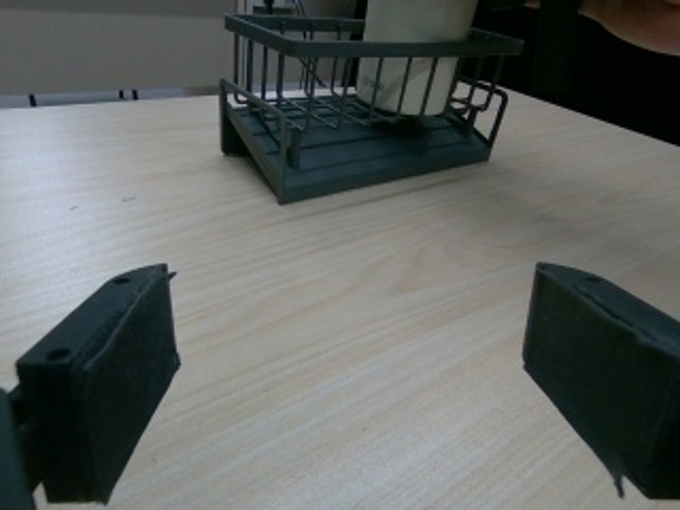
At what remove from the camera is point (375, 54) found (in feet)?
1.091

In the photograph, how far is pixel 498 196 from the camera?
0.389m

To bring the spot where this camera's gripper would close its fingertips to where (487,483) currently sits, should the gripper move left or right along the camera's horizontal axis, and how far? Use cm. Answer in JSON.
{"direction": "right", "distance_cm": 4.9}

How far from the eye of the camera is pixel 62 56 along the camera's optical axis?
1.148 m

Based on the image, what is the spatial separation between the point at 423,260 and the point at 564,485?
14.3cm

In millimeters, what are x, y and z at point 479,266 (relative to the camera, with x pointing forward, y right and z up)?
(291, 86, -7)

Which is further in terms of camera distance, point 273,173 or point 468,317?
point 273,173

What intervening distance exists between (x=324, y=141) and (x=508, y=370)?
0.726ft

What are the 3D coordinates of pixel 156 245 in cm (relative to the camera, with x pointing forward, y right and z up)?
(25.4, -10.4, 0.5)

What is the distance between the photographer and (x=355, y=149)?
1.209 feet

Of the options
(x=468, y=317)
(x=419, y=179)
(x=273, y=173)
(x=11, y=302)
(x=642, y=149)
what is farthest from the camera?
(x=642, y=149)

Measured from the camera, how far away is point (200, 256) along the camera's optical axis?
0.828 feet

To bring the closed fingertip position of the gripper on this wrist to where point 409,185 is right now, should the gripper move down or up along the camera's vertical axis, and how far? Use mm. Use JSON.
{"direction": "up", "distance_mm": 63}

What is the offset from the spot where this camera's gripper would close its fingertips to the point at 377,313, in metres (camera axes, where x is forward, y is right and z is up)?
(0.122, 0.015, -0.022)

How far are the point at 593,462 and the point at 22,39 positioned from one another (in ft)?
4.538

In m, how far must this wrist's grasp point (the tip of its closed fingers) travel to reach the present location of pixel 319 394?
0.088

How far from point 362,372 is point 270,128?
0.216 m

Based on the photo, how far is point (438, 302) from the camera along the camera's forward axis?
25.2 centimetres

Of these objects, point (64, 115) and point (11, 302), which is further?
point (64, 115)

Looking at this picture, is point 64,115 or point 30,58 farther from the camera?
point 30,58

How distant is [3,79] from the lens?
3.566ft

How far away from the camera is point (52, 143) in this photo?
0.343m

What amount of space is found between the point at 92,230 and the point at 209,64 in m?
1.350

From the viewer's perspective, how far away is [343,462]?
16.3 centimetres

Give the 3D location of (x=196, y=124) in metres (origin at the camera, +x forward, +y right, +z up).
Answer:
(0.425, -0.134, 0.122)

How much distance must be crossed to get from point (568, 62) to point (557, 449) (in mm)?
253

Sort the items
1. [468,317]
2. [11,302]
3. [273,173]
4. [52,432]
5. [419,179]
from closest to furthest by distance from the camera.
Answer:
[52,432] < [11,302] < [468,317] < [273,173] < [419,179]
